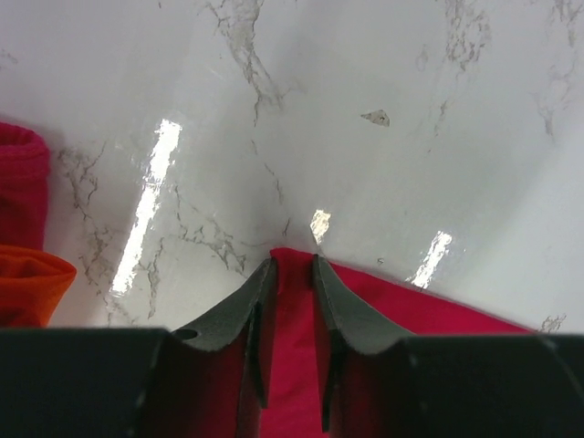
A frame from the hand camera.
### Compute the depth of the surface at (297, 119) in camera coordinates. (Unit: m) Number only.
0.133

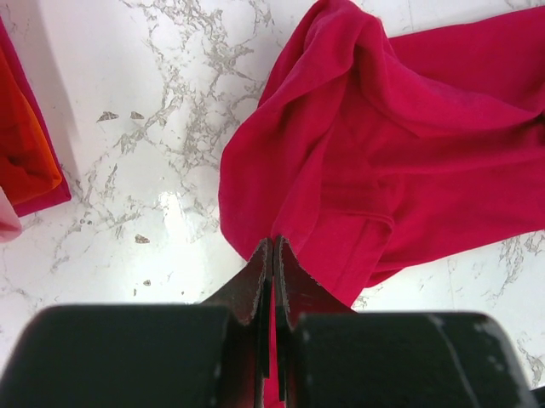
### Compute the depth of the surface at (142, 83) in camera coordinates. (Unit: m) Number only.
0.236

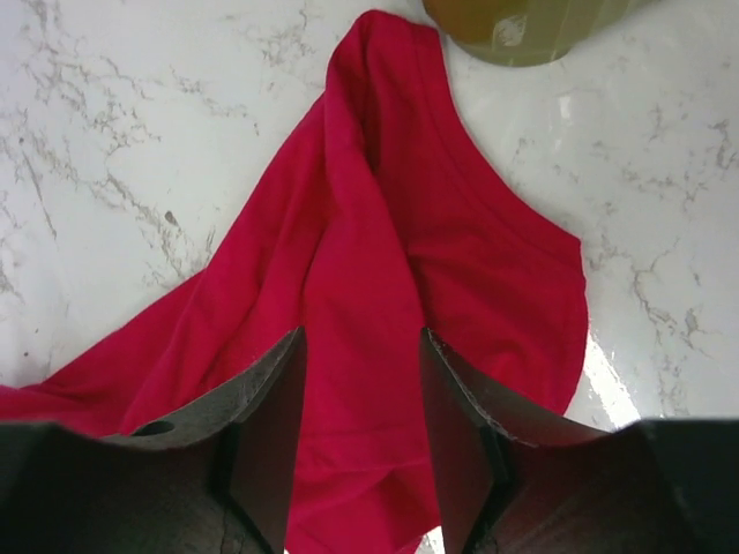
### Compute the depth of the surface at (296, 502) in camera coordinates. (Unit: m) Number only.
0.270

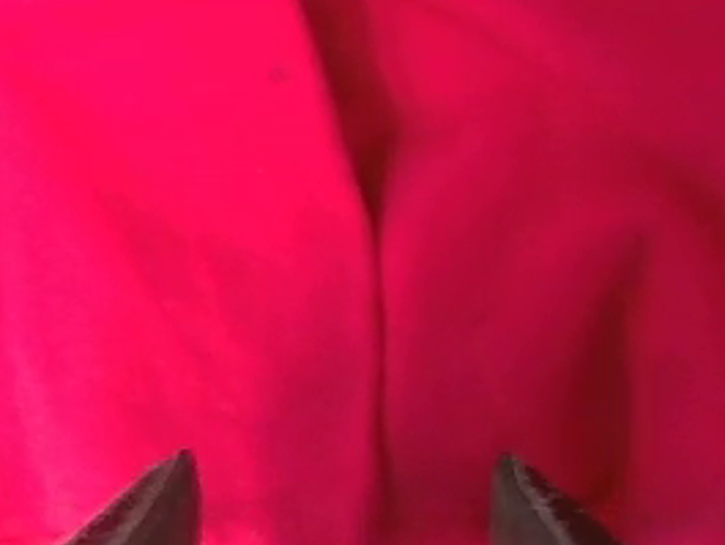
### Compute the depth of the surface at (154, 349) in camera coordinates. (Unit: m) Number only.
0.171

